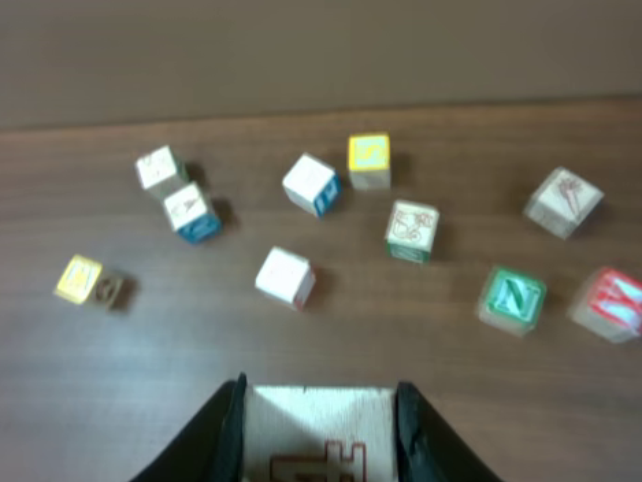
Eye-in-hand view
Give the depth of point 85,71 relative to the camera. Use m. Somewhere near 0.374 meters.
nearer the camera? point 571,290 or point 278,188 Point 571,290, by the look of it.
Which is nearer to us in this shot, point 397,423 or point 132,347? Pretty sure it's point 397,423.
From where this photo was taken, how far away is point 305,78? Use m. Roughly 0.365 meters.
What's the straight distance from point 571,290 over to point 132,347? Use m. Approximately 0.323 meters.
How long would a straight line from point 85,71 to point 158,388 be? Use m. About 0.269 meters, straight-line.
